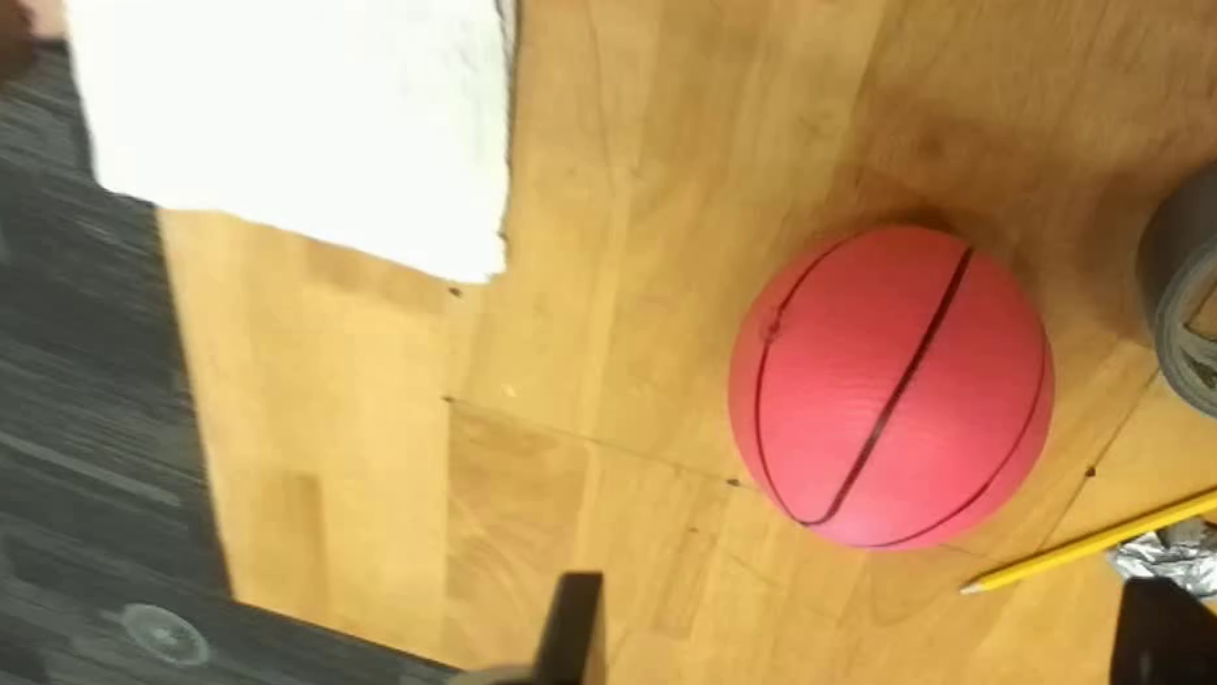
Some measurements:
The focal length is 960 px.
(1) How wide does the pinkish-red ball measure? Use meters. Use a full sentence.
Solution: The true width of the pinkish-red ball is 0.115 metres.
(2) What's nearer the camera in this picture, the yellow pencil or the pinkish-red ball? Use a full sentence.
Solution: Between the yellow pencil and the pinkish-red ball, the one more in the foreground is the pinkish-red ball.
